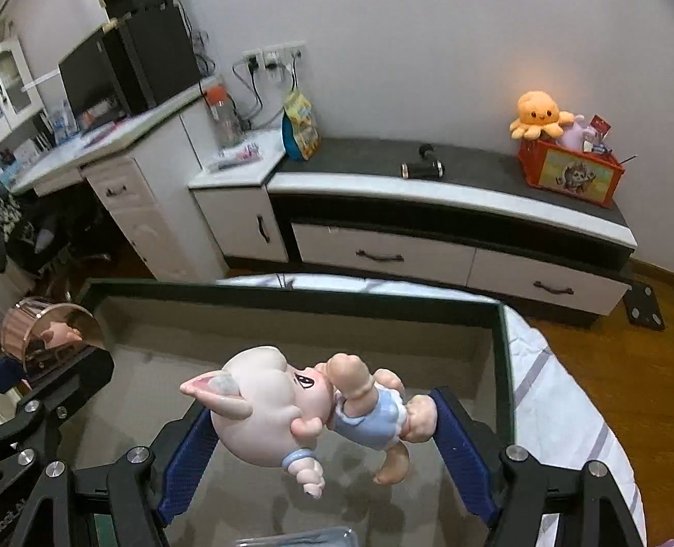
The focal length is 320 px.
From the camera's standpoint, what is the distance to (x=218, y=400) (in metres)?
0.077

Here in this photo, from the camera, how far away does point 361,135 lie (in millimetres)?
1111

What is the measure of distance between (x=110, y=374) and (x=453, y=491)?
0.590 feet

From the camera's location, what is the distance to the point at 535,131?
716mm

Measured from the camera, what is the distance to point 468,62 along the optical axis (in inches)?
31.03

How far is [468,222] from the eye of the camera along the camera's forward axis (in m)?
0.835

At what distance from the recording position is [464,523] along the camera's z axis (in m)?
0.113

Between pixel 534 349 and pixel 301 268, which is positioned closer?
pixel 534 349

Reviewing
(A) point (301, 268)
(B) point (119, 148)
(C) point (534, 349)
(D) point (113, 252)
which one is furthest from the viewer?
(D) point (113, 252)

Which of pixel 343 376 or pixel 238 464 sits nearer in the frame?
pixel 343 376

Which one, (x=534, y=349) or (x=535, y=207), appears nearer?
(x=534, y=349)

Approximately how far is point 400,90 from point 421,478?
1103 millimetres

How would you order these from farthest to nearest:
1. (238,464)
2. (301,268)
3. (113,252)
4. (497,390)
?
(113,252), (301,268), (238,464), (497,390)

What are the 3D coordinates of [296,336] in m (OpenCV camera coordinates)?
(-0.024, 0.037, 0.184)

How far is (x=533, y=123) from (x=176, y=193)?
114.9 cm

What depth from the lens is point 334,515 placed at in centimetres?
12.7

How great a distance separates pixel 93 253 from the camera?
4.796 feet

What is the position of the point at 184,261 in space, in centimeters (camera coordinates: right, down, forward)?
(-57.2, -5.4, 109.6)

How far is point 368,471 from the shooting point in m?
0.142

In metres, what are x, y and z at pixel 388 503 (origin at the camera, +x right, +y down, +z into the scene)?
(0.028, 0.116, 0.128)

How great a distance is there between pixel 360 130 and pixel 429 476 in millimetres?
1155

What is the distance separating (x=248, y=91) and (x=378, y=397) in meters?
1.269

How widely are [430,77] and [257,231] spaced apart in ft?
2.663
